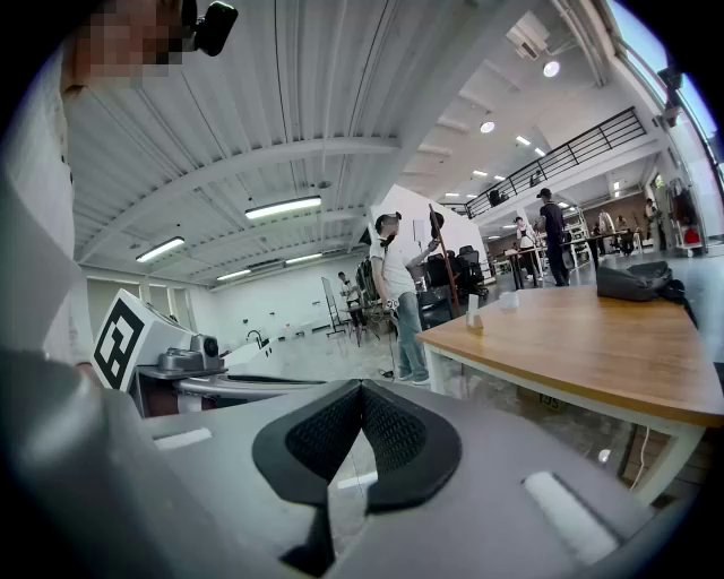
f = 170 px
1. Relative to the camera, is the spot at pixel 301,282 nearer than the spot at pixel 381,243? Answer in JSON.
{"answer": false}
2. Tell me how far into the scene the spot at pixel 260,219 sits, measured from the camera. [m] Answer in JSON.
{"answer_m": 3.01}
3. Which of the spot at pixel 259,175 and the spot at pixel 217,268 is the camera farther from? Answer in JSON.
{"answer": "spot at pixel 217,268"}
